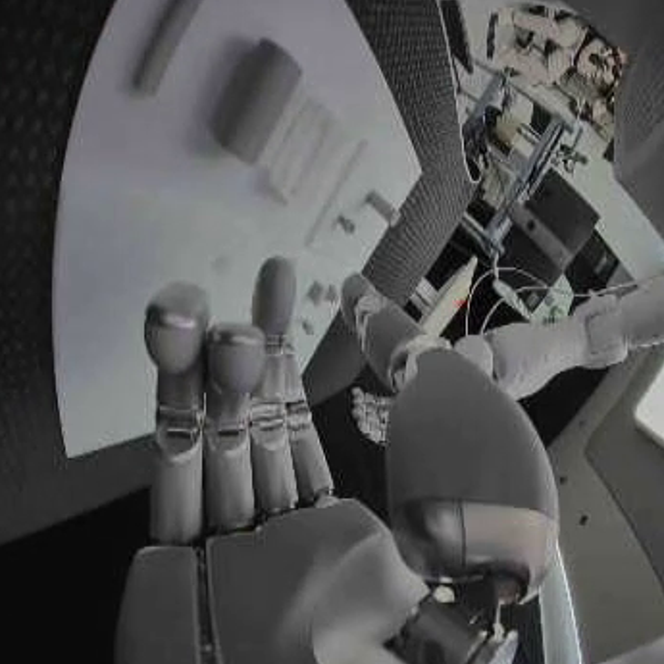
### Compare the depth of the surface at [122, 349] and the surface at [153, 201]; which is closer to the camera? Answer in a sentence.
That would be the surface at [153, 201].

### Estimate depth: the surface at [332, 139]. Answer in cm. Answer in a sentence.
I'd say 21.3 cm.

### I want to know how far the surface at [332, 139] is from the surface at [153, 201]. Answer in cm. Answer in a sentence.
It comes to 15.6 cm.

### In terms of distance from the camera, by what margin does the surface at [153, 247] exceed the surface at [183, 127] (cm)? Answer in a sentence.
That's about 3.0 cm.

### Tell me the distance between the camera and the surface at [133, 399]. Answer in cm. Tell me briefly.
Close to 21.4 cm.

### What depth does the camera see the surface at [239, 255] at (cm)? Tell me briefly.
Approximately 22.3 cm.

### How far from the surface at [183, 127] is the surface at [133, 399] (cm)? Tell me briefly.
21.0 cm or so.

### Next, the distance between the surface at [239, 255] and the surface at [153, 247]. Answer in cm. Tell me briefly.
roughly 8.0 cm

